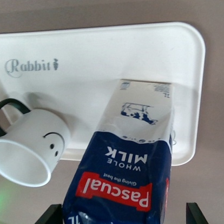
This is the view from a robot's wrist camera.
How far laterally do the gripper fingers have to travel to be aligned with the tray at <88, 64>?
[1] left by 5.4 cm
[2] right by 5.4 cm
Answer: 1
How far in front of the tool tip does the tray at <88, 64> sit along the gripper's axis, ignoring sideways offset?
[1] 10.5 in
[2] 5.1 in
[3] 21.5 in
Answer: 2
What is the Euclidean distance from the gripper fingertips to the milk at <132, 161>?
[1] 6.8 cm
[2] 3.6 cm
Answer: 2
